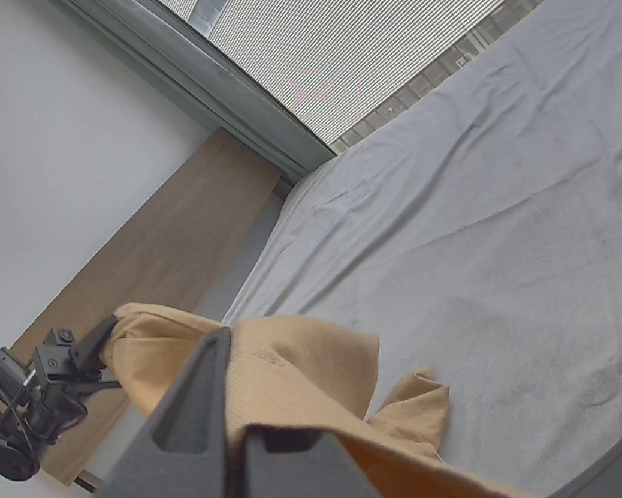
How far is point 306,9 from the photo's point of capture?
97.3cm

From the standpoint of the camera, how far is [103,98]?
42.23 inches

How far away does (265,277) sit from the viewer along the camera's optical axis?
105.9 centimetres

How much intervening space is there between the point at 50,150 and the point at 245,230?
0.87 meters

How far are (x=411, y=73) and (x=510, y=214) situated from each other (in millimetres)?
853

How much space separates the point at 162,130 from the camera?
124.0cm

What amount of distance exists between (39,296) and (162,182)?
2.170 ft

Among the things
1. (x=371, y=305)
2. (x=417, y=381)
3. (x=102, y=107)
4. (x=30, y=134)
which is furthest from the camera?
(x=102, y=107)

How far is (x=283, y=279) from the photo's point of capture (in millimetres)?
946

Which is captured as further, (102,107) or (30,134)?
(102,107)

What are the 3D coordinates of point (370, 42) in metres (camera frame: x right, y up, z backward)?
(0.262, 0.748, -1.014)

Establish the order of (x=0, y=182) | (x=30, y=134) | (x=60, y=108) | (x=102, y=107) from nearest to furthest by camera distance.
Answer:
(x=0, y=182), (x=30, y=134), (x=60, y=108), (x=102, y=107)

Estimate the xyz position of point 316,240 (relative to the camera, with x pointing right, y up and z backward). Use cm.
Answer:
(1.8, 2.4, -95.7)

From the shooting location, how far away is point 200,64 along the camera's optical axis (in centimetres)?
110.3

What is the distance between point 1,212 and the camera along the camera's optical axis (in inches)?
28.68

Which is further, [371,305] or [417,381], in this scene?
[371,305]

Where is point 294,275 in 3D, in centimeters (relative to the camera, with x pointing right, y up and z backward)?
(-4.6, -7.5, -91.5)

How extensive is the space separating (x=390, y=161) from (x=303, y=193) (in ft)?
1.64

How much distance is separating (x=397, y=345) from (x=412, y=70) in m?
1.01

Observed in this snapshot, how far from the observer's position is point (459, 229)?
1.769 feet

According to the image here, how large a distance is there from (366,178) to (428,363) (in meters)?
0.65

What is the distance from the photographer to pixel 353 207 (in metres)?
0.91

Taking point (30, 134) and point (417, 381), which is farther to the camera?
point (30, 134)
